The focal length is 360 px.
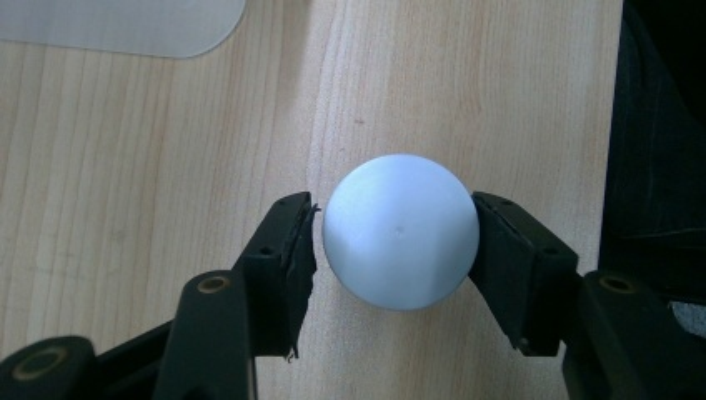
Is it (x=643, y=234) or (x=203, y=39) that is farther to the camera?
(x=643, y=234)

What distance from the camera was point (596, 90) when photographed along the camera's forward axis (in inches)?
5.57

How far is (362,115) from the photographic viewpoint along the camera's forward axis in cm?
15.0

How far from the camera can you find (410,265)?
88mm

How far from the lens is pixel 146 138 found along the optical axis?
0.160 meters

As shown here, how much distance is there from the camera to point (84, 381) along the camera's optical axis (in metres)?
0.051

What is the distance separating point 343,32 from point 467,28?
0.051 meters

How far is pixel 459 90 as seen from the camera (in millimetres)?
147

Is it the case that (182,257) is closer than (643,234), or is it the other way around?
(182,257)

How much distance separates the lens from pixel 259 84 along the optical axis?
6.12 inches

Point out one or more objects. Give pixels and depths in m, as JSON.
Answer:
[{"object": "ball", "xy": [400, 231], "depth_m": 0.088}]

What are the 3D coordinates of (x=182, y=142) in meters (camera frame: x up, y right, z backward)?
(0.025, -0.075, -0.158)

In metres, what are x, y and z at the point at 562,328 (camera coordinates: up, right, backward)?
(-0.026, 0.042, -0.073)

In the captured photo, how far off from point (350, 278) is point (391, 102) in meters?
0.086

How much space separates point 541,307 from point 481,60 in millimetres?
109

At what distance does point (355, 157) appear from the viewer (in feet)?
0.491

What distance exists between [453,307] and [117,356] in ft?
0.379

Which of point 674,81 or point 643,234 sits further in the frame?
point 643,234
